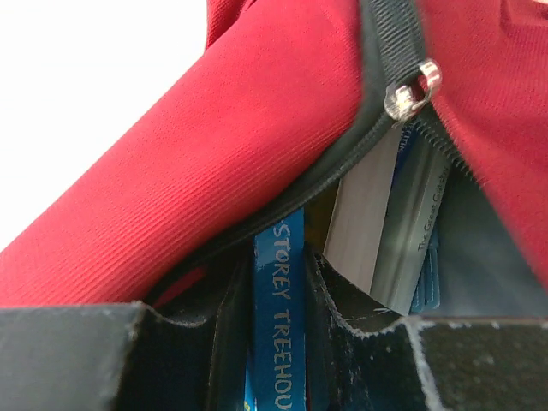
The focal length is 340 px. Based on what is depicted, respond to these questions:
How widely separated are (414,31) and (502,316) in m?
0.09

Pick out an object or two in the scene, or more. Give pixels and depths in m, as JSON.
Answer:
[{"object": "grey-spined book", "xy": [367, 222], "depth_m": 0.215}, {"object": "red bag", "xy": [257, 111], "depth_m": 0.094}, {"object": "blue book", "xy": [278, 343], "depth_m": 0.114}]

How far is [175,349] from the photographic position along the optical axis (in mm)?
47

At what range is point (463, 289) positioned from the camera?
0.21 metres

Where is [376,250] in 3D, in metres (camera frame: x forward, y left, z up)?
(0.225, -0.064, -0.026)

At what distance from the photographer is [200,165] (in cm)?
8.7

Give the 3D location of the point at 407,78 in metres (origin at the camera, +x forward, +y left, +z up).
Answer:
(0.091, -0.034, 0.036)

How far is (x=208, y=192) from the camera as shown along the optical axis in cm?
8.6

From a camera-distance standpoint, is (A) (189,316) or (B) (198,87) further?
(B) (198,87)

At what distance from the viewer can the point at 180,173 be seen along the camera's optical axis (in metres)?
0.09

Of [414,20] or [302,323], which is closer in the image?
[414,20]

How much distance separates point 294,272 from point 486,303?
0.484 feet

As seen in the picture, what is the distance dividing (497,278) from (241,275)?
165mm

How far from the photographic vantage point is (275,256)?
0.375ft

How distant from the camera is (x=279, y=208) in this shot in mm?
99

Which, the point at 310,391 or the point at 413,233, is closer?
the point at 310,391

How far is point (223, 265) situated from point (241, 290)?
0.59 inches

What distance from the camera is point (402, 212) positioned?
217 millimetres
